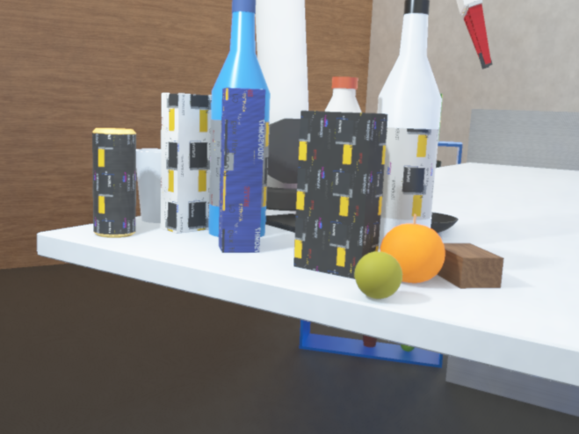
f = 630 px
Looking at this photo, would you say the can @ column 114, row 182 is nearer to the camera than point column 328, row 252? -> No.
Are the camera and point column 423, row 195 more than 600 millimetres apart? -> Yes.
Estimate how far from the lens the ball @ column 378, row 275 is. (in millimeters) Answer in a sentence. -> The depth at the ball @ column 378, row 275 is 553 millimetres.
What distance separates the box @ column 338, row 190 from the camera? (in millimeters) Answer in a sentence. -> The distance between the lens and the box @ column 338, row 190 is 636 millimetres.
